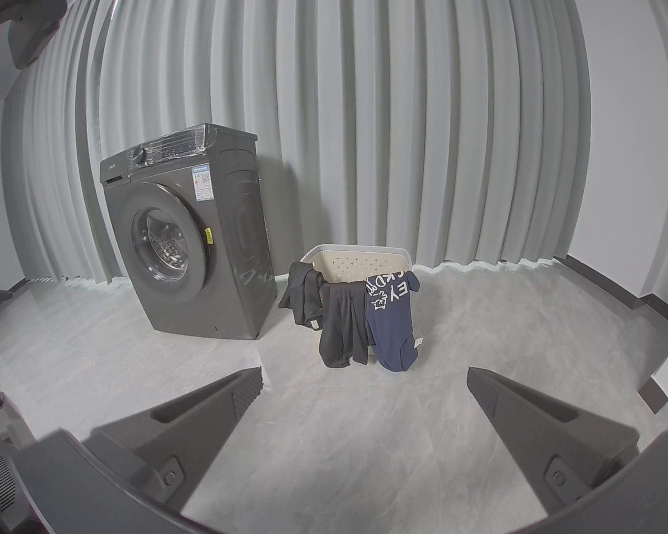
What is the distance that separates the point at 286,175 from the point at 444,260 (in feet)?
3.778

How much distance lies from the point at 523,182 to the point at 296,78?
1480 millimetres

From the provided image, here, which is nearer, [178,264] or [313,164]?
[178,264]

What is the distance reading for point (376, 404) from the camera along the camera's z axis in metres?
0.625

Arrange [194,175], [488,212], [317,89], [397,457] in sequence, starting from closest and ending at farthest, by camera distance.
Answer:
[397,457] < [194,175] < [317,89] < [488,212]

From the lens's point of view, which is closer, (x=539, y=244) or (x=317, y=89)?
(x=317, y=89)

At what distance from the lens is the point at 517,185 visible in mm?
1084

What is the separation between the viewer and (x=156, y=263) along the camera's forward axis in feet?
2.728

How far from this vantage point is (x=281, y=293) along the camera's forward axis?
1.261 meters

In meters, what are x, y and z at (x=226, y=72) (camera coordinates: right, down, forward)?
(-0.608, -1.022, 0.888)

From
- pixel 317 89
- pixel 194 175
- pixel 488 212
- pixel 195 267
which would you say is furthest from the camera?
pixel 488 212

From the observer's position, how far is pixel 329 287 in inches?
27.20

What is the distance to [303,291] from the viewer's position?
0.703 m

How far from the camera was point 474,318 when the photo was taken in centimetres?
91.9

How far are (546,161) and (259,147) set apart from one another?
70.86 inches

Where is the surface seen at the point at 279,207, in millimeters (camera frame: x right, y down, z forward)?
(-314, -341, 1242)

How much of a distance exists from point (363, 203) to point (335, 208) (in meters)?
0.163

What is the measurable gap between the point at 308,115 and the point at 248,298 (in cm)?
95.0

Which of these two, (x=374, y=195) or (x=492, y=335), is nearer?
(x=492, y=335)

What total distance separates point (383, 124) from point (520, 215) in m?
1.083

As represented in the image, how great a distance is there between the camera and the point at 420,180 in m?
1.142

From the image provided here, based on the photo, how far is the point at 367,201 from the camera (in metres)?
1.200

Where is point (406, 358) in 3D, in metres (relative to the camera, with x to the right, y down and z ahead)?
(0.215, 0.281, 0.626)
